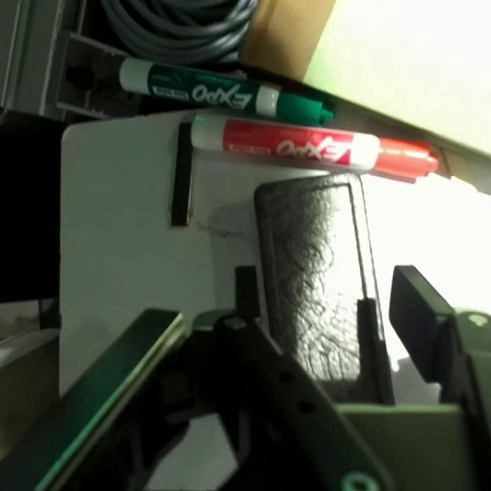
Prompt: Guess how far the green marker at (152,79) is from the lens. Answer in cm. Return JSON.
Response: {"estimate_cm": 26.9}

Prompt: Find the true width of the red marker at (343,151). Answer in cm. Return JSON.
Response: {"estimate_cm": 1.6}

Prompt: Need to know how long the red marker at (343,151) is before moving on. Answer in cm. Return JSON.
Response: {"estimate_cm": 12.1}

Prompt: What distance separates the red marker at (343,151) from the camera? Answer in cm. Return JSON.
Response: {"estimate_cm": 23.6}

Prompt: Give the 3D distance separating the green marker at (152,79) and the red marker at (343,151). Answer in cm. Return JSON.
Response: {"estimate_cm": 11.1}

